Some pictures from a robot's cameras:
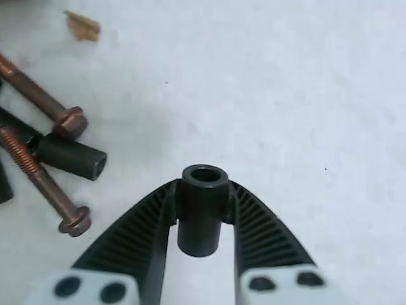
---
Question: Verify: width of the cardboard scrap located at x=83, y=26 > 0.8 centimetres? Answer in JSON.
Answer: {"value": true}

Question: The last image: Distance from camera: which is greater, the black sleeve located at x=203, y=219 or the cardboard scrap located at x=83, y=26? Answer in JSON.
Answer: {"value": "cardboard scrap"}

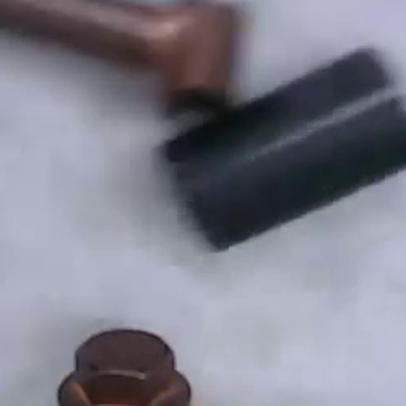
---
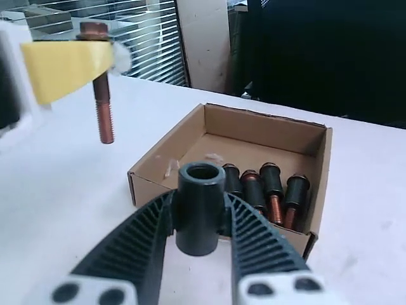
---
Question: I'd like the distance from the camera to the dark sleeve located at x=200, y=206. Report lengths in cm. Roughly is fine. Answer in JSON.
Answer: {"value_cm": 12}

